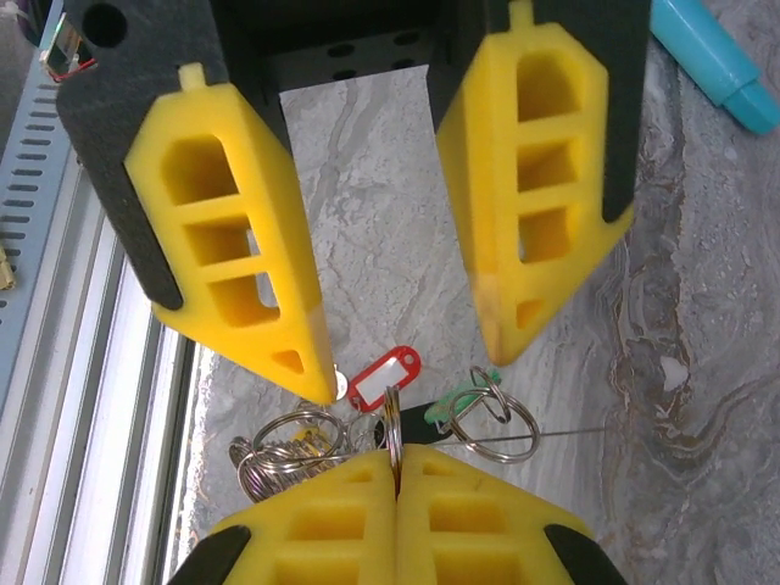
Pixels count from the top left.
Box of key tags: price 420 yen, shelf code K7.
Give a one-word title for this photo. Keyrings
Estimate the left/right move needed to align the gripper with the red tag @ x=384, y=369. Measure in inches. 0.2 inches to the left to line up with the red tag @ x=384, y=369.
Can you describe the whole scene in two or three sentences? Yellow gripper fingers with black mounts reach in from the top and bottom of the view, over a grey marbled surface. The lower pair is closed around a metal ring, near a cluster of other metal rings and some coloured tags. Metal rails run along the left side, and a turquoise object lies at the top right.
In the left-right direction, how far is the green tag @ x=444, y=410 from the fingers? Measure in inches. 1.2 inches to the right, approximately.
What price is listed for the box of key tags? The listed price is 420 yen.
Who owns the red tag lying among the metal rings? I can't tell from the photo who owns the red tag.
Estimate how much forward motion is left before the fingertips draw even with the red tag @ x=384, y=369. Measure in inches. About 6.4 inches, forward only.
